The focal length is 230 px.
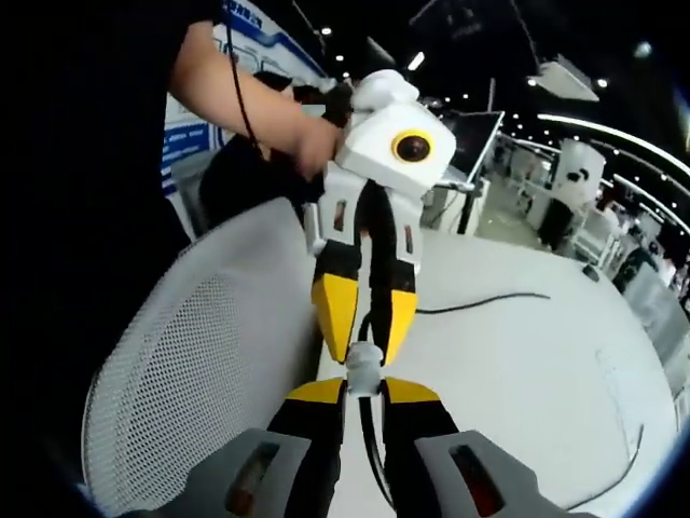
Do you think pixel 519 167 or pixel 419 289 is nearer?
pixel 419 289

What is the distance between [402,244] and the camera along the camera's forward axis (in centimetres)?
16.1

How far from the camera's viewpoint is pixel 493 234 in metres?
2.549

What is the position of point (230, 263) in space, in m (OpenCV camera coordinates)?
(-0.133, -0.004, 0.219)

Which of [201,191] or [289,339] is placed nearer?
[289,339]

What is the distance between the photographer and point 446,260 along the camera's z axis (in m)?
0.493

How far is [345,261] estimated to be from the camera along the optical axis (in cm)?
13.5

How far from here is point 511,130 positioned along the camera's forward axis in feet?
11.557

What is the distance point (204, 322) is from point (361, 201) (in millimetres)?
178

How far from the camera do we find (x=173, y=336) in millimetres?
140

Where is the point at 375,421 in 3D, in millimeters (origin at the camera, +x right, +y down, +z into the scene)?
(23, 167, 207)

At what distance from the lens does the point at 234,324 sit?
0.205 metres

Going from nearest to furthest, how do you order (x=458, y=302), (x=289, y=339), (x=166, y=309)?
(x=166, y=309) < (x=289, y=339) < (x=458, y=302)

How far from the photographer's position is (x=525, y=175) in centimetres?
352.6

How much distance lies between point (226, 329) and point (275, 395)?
9.1 cm

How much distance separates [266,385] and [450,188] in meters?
0.592

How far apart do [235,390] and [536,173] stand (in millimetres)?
5383
